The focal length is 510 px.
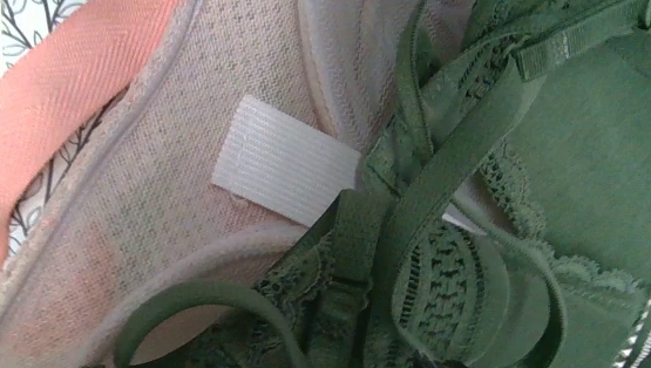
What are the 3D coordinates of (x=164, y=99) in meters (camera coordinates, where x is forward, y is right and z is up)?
(0.111, -0.036, 0.019)

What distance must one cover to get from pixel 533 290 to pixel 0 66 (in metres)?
0.132

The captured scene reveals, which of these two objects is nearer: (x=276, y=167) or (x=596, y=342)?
(x=276, y=167)

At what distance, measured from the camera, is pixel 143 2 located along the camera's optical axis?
0.398ft

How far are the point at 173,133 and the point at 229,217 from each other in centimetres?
2.3

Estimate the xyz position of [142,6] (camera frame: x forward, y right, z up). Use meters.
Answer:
(0.121, -0.045, 0.044)

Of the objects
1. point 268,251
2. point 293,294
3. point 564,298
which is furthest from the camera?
point 564,298

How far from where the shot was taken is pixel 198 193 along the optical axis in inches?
4.36

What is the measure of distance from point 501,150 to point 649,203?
5.1 centimetres

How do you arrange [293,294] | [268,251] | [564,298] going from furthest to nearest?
[564,298] → [268,251] → [293,294]

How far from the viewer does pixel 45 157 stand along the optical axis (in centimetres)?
10.9

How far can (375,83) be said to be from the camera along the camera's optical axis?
5.68 inches

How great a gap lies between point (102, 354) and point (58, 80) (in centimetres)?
6.3

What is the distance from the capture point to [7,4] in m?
0.108

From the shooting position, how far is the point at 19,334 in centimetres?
8.9

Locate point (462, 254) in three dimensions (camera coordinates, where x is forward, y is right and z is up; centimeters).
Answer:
(11.1, 2.9, -1.5)

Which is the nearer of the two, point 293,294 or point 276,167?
point 293,294

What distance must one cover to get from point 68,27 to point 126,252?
5.6 centimetres

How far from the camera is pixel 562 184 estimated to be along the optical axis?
153 millimetres

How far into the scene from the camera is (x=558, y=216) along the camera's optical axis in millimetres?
153

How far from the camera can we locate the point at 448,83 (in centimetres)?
12.6

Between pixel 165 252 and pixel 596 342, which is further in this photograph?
pixel 596 342
